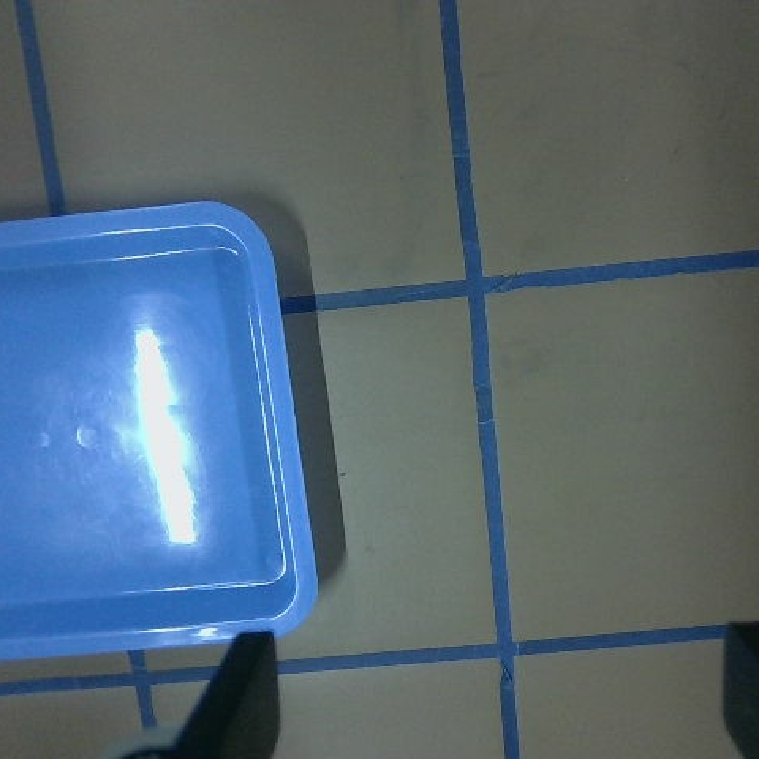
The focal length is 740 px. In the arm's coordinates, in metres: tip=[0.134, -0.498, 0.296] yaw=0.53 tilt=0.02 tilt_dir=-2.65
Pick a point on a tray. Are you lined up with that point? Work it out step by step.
Tray: pixel (119, 509)
Going straight down, the gripper lands at: (471, 419)
Gap right in the picture ≈ -0.226 m
Gap up in the picture ≈ -0.055 m
Picture right, in the arm's axes = (cos(yaw), sin(yaw)) = (cos(0.53), sin(0.53)) = (0.863, 0.506)
Picture up, in the arm's axes = (-sin(yaw), cos(yaw)) = (-0.506, 0.863)
Move = gap right × picture right + gap up × picture up = -0.226 × (0.863, 0.506) + (-0.055) × (-0.506, 0.863) = (-0.167, -0.162) m
New position = tip + move = (0.134, -0.498) + (-0.167, -0.162) = (-0.033, -0.660) m
Length of the move = √((-0.167)² + (-0.162)²) = 0.233 m
Lined up (within 0.02 m)? 0.233 ≥ 0.02, so no
